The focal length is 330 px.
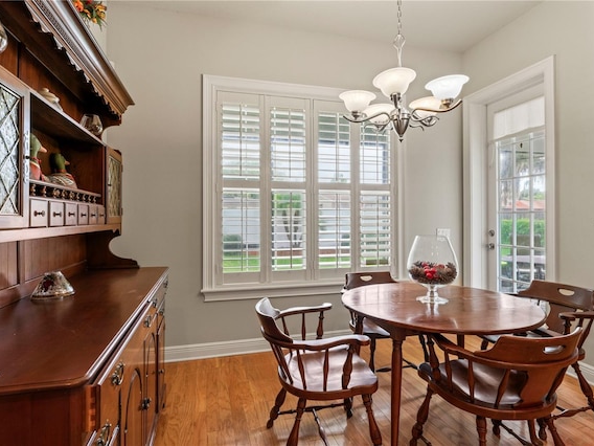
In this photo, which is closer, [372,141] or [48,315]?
[48,315]

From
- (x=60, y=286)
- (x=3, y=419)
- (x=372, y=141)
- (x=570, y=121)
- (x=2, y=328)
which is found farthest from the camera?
(x=372, y=141)

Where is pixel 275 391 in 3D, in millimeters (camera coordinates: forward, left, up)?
(2391, 155, -1213)

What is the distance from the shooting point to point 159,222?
9.34 ft

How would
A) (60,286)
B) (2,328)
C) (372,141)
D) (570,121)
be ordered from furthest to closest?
1. (372,141)
2. (570,121)
3. (60,286)
4. (2,328)

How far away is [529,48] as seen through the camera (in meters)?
2.94

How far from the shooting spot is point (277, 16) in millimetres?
2937

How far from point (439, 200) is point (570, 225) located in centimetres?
121

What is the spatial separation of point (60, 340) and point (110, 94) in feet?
5.37

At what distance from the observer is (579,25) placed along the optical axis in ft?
8.22

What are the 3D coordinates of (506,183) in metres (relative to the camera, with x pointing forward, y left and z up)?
(3.35, -2.13, 0.40)

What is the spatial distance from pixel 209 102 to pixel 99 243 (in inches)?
58.3

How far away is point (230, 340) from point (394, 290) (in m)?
1.59

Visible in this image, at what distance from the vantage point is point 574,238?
8.39ft

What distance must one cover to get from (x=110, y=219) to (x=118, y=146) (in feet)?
2.82

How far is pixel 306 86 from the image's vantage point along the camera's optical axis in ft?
10.4

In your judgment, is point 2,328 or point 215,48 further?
point 215,48

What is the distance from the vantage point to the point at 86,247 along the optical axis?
2.35 meters

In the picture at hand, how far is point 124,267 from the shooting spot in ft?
7.73

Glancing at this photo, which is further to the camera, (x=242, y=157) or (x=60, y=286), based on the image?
(x=242, y=157)

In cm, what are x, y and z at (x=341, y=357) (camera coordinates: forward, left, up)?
(192, -26, -78)

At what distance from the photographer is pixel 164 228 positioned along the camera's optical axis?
286 centimetres

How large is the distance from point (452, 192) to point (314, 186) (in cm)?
161
